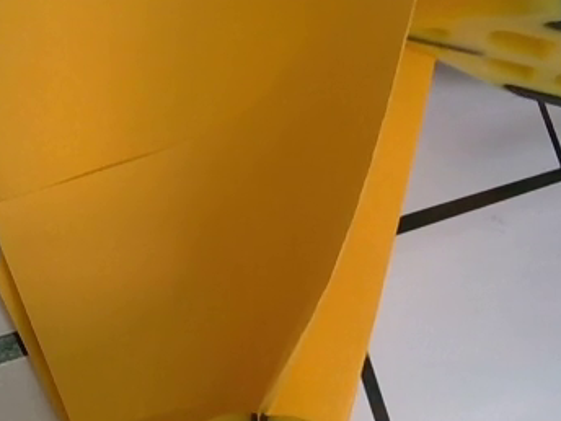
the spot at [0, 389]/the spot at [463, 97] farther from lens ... The spot at [463, 97].
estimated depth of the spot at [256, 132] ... 119 mm.
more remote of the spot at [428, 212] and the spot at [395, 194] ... The spot at [428, 212].
